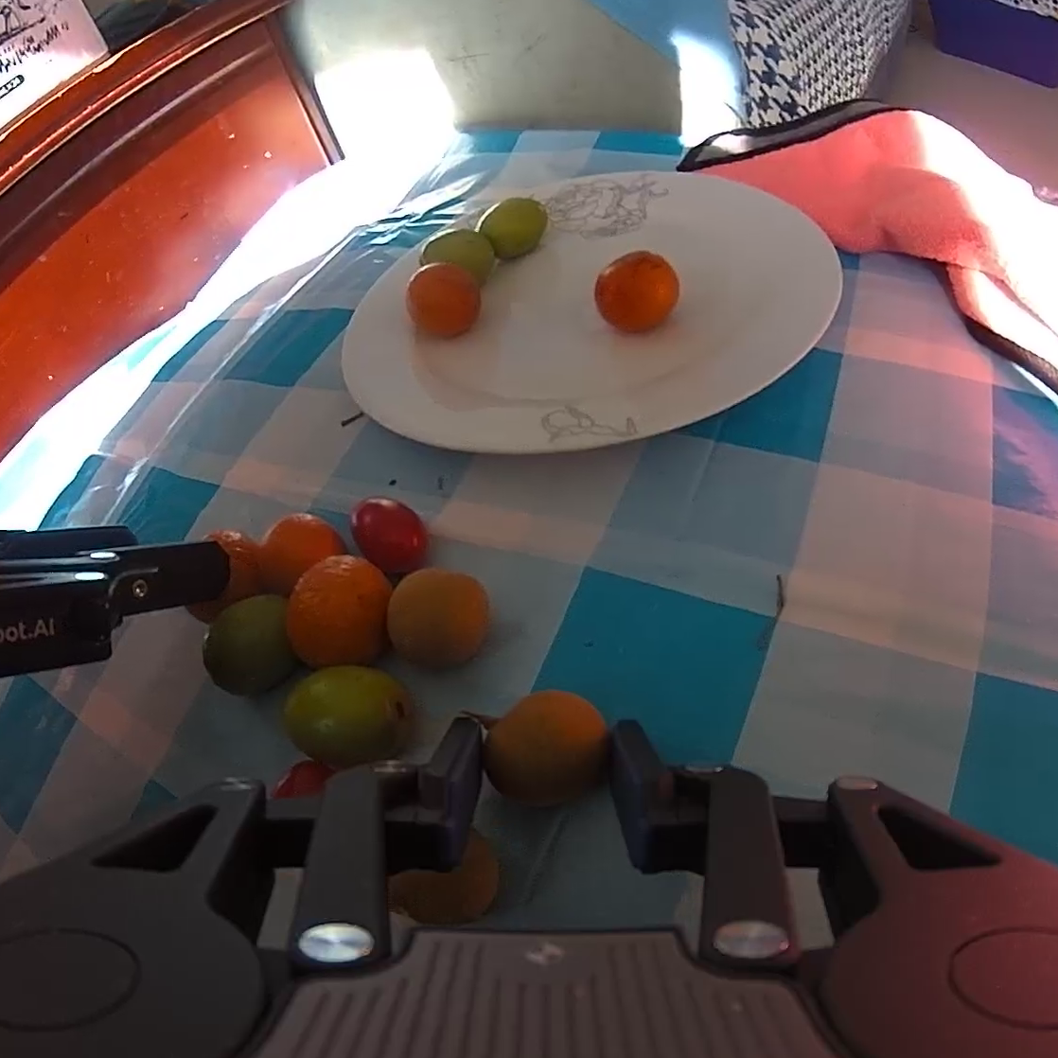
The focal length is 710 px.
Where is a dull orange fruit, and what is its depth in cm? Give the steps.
Pixel: (548, 758)
Edges: (546, 690), (546, 805)
Size in the image = 805 - 690 = 115 px
Real size ≈ 2.4 cm
Distance from the camera = focal length * real size / size in the image = 710 * 2.4 / 115 = 14.8 cm
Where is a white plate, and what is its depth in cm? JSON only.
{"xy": [723, 361], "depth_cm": 22.5}
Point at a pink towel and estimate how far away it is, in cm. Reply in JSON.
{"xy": [931, 190], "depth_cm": 22.1}
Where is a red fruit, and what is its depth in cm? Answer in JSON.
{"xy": [389, 536], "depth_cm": 21.2}
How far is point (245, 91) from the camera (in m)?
0.387
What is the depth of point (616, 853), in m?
0.160
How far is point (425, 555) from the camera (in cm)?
22.3
